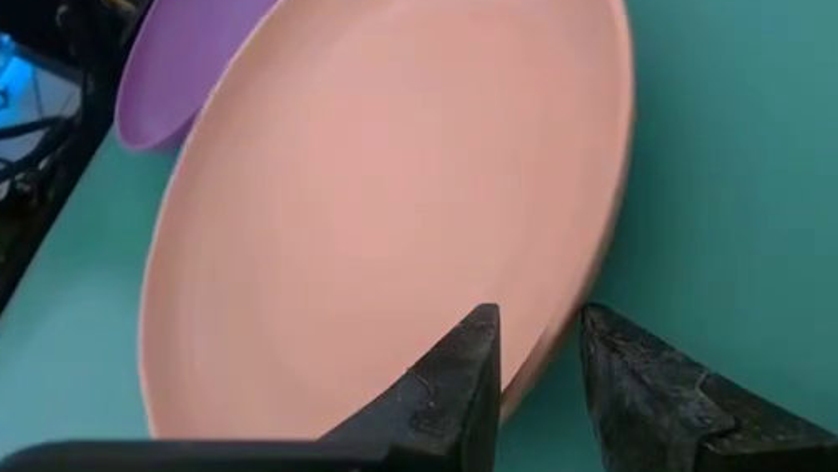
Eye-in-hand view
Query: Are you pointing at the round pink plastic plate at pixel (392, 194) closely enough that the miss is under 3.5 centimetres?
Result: Nope
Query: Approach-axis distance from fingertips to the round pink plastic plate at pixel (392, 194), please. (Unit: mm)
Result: Close to 78 millimetres.
